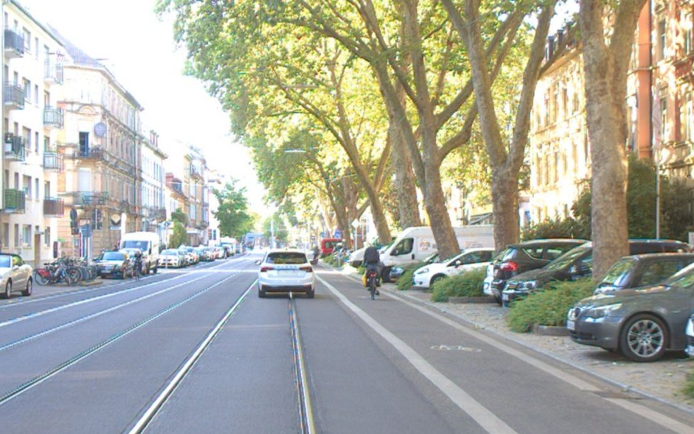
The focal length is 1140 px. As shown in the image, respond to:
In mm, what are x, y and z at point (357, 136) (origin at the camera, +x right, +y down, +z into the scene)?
(596, -4718, 70189)

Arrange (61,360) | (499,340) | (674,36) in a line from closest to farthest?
1. (61,360)
2. (499,340)
3. (674,36)

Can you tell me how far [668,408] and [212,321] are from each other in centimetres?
1199

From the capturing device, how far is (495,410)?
10903 millimetres

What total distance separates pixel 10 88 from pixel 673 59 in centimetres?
3344

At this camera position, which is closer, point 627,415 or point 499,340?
point 627,415

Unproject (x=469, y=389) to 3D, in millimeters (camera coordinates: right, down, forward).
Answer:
(1347, 1805, 12547)

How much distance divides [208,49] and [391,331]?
114ft

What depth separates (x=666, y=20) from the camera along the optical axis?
5192cm

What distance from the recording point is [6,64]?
2424 inches

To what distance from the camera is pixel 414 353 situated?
16.5m

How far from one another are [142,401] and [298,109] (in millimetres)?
62107

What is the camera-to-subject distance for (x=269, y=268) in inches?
1324

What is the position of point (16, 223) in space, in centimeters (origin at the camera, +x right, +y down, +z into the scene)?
(-1859, 34, 6364)

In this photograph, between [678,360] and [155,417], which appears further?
[678,360]

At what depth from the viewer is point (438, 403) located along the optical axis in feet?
37.1

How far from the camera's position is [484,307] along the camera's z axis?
28.1 m

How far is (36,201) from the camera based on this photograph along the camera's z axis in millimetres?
68213

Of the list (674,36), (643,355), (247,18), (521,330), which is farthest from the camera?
(674,36)

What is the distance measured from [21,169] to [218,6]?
2461 cm

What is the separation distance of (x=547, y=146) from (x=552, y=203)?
3558 mm

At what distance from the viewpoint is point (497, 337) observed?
2039cm

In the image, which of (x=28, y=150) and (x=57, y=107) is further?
(x=57, y=107)
